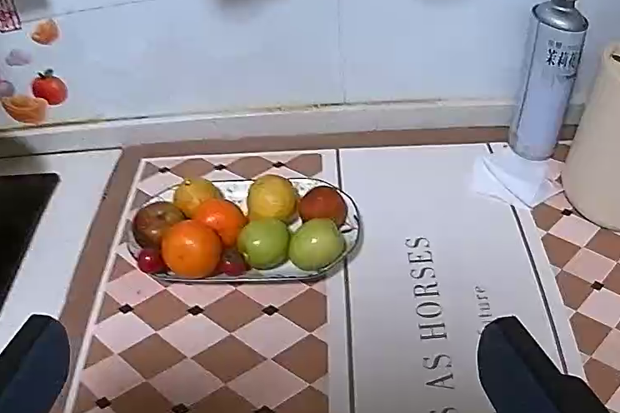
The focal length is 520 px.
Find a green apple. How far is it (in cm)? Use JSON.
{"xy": [263, 242], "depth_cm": 55.6}
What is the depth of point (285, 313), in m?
0.547
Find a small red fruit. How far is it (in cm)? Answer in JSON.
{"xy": [50, 88], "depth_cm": 74.6}
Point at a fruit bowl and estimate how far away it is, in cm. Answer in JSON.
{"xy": [286, 276], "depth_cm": 56.5}
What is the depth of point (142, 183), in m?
0.732
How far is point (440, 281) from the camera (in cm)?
55.3
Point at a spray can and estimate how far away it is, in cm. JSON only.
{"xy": [559, 24], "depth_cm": 55.2}
